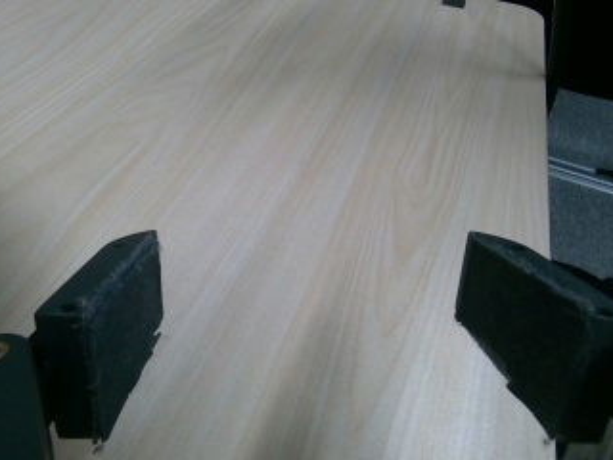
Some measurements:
Prompt: how much further is the spot at [204, 94] than the spot at [437, 378] from the cam
Answer in a sentence.
Response: Taking the spot at [437, 378] as the reference, the spot at [204, 94] is farther away by 105 millimeters.

Prompt: Along the viewing direction, how far away is the spot at [71, 388]? Answer in a sentence.
Response: Seen from the camera, the spot at [71, 388] lies at a depth of 65 millimeters.

Prompt: i need the depth for the spot at [267, 137]
Answer in a sentence.
Response: As far as I can tell, the spot at [267, 137] is 254 millimeters from the camera.

Prompt: How much distance separates the camera from the spot at [504, 206]? Answer in a sentence.
Response: The distance between the lens and the spot at [504, 206] is 239 millimeters.

Prompt: When you look at this photo, can you tell me which of the two, the spot at [207, 292] or the spot at [376, 108], is positioned farther away from the camera that took it? Answer in a sentence.
Response: Of the spot at [207, 292] and the spot at [376, 108], the one farther from the camera is the spot at [376, 108].

